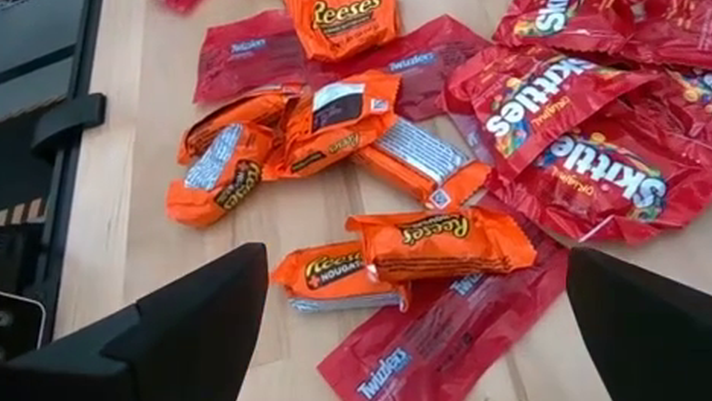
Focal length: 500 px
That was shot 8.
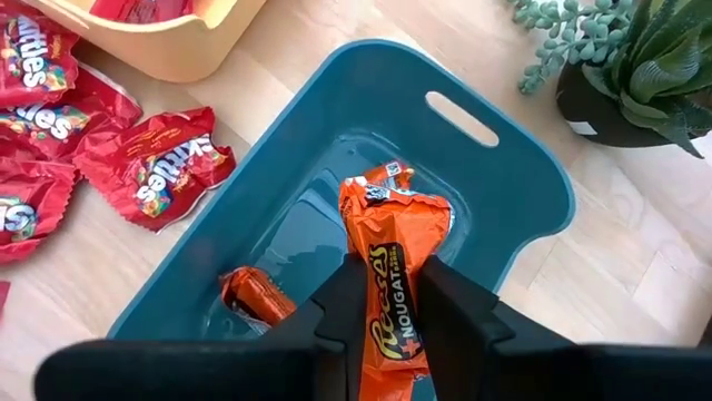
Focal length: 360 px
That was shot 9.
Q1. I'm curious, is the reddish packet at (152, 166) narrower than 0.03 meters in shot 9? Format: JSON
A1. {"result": false}

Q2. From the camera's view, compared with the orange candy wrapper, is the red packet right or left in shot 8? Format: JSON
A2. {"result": "right"}

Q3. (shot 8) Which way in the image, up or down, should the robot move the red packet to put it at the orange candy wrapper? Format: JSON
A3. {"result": "down"}

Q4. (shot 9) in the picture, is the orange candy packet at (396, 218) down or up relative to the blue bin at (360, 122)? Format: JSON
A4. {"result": "down"}

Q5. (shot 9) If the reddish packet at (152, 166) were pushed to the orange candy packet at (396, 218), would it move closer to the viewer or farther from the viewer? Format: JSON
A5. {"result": "closer"}

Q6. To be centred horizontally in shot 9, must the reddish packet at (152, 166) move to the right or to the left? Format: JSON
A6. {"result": "right"}

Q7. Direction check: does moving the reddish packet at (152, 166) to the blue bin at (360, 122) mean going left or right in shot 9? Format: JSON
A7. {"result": "right"}

